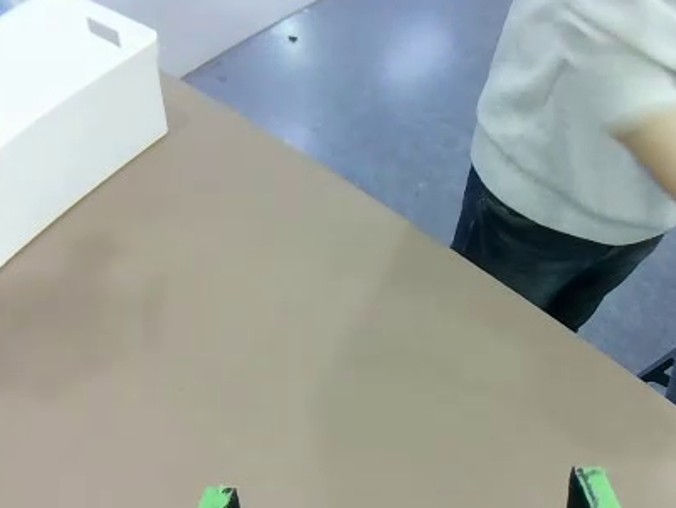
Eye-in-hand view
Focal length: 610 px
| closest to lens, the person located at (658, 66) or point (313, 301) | The person located at (658, 66) |
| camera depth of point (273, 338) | 569 millimeters |
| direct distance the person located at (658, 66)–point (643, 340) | 1284 millimeters |
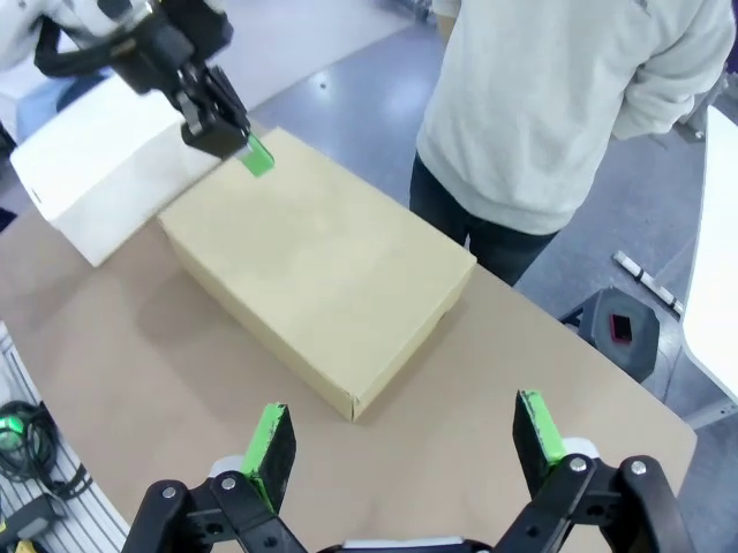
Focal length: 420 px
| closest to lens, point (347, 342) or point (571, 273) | Point (347, 342) |
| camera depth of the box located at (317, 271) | 452 millimeters |
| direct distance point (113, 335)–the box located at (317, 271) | 334 millimeters |
